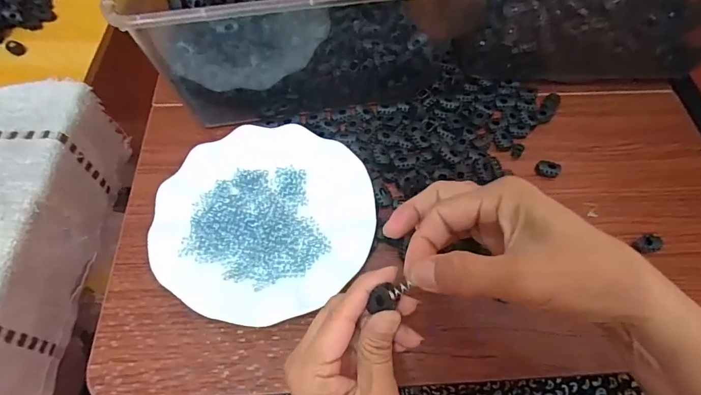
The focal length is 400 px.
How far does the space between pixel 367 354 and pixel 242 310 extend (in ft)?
0.38

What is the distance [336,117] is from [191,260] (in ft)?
0.65

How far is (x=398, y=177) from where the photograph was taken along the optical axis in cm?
38.6

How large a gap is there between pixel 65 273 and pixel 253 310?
0.27 meters

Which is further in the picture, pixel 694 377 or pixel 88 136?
pixel 88 136

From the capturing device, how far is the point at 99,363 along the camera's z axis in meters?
0.31

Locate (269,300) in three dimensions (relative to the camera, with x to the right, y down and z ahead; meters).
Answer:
(-0.064, 0.081, 0.317)

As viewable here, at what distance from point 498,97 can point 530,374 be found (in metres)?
0.28

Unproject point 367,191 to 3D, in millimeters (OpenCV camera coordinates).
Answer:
(15, -5, 379)

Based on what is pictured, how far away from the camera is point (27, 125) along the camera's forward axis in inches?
17.47

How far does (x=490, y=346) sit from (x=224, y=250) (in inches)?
9.19

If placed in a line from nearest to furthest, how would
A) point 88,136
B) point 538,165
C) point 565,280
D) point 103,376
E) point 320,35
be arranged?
point 565,280 → point 103,376 → point 538,165 → point 320,35 → point 88,136

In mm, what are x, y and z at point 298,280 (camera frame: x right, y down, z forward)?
(-43, 68, 332)

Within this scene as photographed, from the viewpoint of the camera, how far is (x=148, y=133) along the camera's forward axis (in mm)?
419

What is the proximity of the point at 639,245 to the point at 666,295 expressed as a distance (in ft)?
0.65

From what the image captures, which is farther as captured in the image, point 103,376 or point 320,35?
point 320,35

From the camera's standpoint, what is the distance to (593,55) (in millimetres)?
424

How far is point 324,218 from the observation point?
0.37 m

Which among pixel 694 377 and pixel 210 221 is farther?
pixel 210 221

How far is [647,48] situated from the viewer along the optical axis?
0.42 meters

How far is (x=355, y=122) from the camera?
420 mm

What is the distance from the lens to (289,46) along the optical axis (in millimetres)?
423

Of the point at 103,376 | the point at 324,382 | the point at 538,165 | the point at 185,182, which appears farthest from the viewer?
the point at 538,165
